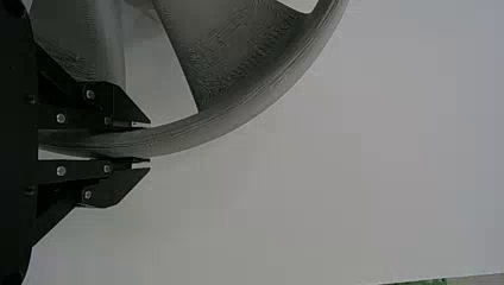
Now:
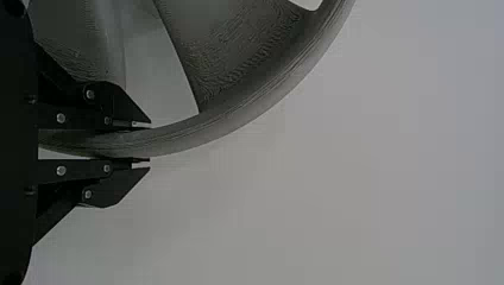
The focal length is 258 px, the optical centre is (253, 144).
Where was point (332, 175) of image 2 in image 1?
[314, 174]
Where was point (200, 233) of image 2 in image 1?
[194, 225]
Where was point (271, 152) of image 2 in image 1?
[260, 153]
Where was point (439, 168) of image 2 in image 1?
[410, 169]
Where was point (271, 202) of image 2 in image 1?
[259, 198]
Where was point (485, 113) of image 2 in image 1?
[452, 120]
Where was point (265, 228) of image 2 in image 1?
[253, 222]
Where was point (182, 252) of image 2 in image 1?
[178, 242]
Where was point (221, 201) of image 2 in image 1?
[214, 197]
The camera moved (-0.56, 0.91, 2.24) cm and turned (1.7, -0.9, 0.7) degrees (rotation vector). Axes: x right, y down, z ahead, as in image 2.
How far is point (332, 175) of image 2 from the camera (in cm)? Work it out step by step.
Same point in image 1: (314, 174)
Lens distortion: small
With the camera's turn undone = (314, 174) rotated by (-1.7, 0.9, -0.7) degrees = (319, 181)
Shift in x = 319 - 332 = -13 px
Pixels from centre = 319 - 253 = 66 px
Depth = (focal length * move right - pixels from centre * move ahead) / shift = (258 * (-0.56) - 66 * 2.24) / (-13) = (-144.48 - 147.84) / (-13) = -292.32 / (-13) = 22.5 cm
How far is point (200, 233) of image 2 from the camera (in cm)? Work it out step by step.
Same point in image 1: (194, 225)
Lens distortion: small
With the camera's turn undone = (194, 225) rotated by (-1.7, 0.9, -0.7) degrees = (199, 234)
Shift in x = 199 - 200 = -1 px, too small to triangulate
Estimated depth: about 22.2 cm
